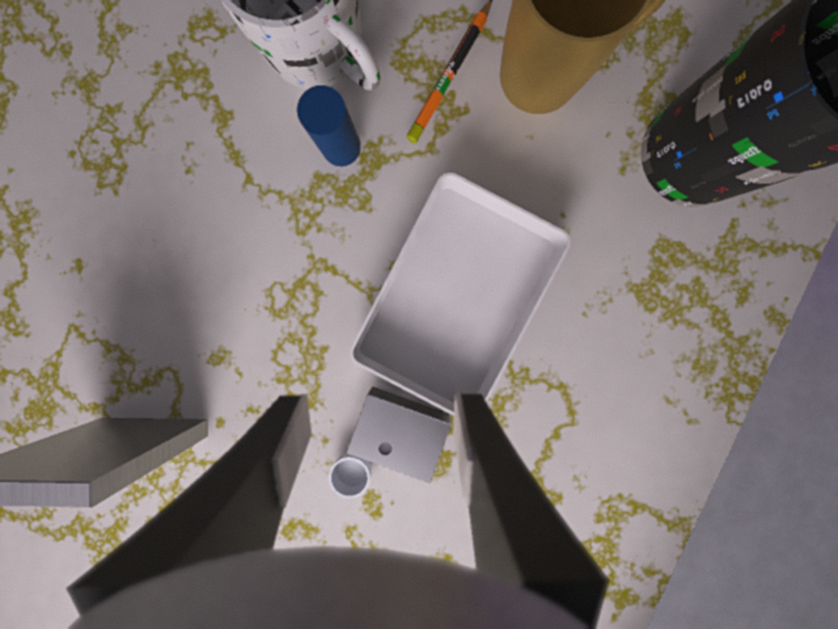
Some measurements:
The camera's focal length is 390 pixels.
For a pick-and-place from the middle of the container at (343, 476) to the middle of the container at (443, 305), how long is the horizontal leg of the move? 15 cm
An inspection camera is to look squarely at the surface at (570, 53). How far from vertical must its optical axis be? 89 degrees
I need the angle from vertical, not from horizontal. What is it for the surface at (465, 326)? 90 degrees
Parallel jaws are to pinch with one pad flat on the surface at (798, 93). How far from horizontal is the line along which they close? 0 degrees
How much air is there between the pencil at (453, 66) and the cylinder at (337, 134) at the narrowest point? 3 cm
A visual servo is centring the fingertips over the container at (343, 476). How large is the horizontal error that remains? 10 cm
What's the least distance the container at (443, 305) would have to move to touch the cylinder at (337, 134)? 7 cm
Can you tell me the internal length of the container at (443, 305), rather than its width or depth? 14 cm
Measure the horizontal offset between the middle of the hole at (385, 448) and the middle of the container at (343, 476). 4 cm
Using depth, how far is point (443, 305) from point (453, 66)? 18 cm
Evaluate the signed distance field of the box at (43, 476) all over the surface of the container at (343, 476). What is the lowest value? 10 cm
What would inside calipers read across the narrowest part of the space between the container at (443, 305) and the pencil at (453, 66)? 4 cm
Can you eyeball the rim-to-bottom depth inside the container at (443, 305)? 3 cm
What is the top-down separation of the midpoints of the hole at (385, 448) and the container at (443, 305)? 12 cm
